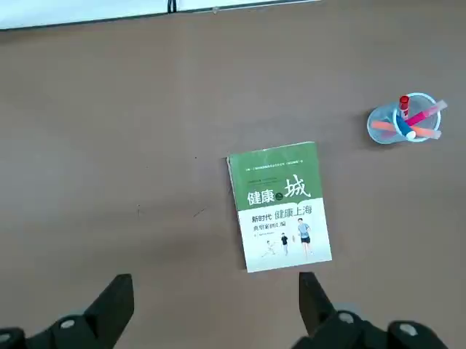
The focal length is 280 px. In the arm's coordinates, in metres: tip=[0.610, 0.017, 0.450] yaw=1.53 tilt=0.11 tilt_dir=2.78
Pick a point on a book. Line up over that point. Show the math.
Book: pixel (275, 181)
Spot straight below the gripper: (223, 198)
Offset right in the picture ~ 0.103 m
Offset up in the picture ~ 0.038 m
Picture right, in the arm's axes = (cos(yaw), sin(yaw)) = (cos(1.53), sin(1.53)) = (0.041, 0.999)
Picture up, in the arm's axes = (-sin(yaw), cos(yaw)) = (-0.999, 0.041)
Move = offset right * picture right + offset up * picture up = 0.103 * (0.041, 0.999) + 0.038 * (-0.999, 0.041) = (-0.034, 0.104) m
Goal = tip + move = (0.610, 0.017) + (-0.034, 0.104) = (0.576, 0.121) m
Distance to move = sqrt((-0.034)**2 + 0.104**2) = 0.109 m
Lined up before moving (within 0.02 m)? 0.109 >= 0.02, so no
